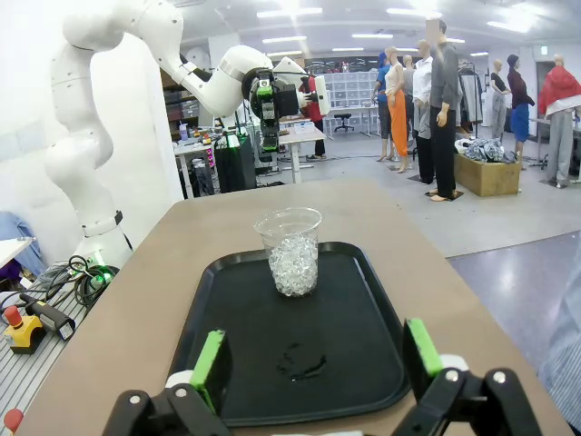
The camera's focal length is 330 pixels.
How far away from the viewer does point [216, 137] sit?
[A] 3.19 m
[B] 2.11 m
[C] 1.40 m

A

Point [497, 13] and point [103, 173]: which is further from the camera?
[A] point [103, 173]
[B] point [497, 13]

B

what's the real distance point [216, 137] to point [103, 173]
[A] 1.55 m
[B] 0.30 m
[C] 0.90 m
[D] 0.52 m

A

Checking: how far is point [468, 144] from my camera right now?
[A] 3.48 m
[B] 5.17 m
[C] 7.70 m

A

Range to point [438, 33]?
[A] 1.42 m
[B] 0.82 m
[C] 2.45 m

C

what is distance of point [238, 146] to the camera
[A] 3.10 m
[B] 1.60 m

A

